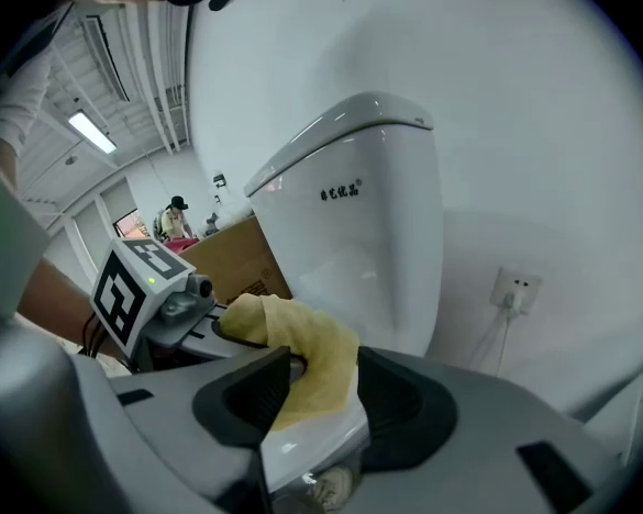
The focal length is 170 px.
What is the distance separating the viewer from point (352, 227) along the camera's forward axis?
154 mm

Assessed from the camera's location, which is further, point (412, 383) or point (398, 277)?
point (398, 277)

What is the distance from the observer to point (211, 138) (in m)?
1.224

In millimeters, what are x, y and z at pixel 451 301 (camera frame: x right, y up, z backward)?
(299, -99, -317)

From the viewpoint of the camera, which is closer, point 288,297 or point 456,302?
point 456,302

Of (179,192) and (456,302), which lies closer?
(456,302)

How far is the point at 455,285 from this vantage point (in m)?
0.296

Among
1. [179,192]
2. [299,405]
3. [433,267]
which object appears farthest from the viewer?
[179,192]

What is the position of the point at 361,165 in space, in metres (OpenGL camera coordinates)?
(0.029, 0.068, -0.113)

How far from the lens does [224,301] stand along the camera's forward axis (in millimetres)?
468

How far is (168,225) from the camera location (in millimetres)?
1802

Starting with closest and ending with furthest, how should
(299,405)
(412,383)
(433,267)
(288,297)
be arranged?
1. (412,383)
2. (299,405)
3. (433,267)
4. (288,297)

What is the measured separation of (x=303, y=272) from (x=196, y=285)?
195mm

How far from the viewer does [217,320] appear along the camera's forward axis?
0.463ft

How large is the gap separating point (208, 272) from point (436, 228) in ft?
1.757

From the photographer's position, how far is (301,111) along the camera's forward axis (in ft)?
1.248

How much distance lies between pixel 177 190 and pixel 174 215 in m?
1.356

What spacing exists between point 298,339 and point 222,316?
79 millimetres

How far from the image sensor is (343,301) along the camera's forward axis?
0.240 metres

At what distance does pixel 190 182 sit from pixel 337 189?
3894 millimetres

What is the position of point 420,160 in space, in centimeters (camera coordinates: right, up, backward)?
(8.7, 8.6, -12.5)

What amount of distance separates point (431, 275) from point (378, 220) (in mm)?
121

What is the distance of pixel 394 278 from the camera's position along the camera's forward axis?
0.480 ft
